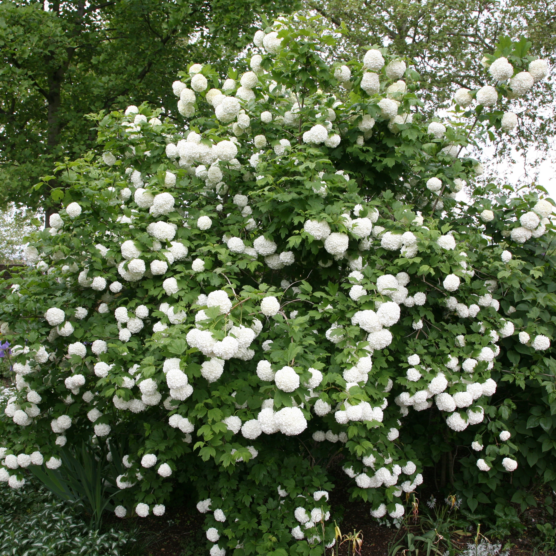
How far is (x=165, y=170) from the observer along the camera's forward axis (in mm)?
3336

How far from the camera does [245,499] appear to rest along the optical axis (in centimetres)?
302

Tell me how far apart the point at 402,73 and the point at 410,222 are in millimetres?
1252

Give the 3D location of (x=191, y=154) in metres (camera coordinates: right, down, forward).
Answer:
(-0.58, -0.83, 3.13)

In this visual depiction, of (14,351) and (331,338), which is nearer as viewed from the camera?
(331,338)

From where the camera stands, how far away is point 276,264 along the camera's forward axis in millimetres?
3283

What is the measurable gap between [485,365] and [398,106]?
1958mm

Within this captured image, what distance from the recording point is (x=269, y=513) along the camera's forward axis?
9.84 ft

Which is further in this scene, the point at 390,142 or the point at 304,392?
the point at 390,142

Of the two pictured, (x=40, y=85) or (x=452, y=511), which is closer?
(x=452, y=511)

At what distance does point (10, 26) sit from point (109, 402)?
256 inches

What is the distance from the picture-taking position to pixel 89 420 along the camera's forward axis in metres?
3.72

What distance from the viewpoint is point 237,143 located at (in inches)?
139

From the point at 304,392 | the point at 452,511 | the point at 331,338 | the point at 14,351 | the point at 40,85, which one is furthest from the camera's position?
the point at 40,85

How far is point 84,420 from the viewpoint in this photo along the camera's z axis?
12.0 feet

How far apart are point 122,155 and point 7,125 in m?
5.79

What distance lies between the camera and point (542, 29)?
482 inches

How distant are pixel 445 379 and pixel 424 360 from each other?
0.55ft

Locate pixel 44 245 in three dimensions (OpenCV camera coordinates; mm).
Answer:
(-1637, -226, 3287)

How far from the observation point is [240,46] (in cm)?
675

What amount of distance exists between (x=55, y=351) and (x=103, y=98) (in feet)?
20.7

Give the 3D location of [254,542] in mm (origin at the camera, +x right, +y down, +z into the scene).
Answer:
(-149, 1654, 2932)

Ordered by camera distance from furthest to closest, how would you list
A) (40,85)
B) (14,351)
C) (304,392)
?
1. (40,85)
2. (14,351)
3. (304,392)
